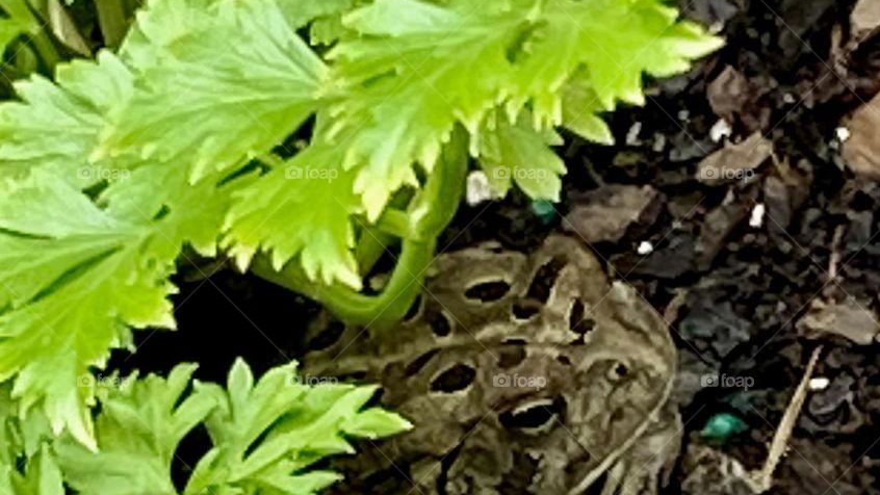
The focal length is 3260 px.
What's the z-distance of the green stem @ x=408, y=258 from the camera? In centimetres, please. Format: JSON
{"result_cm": 50.2}

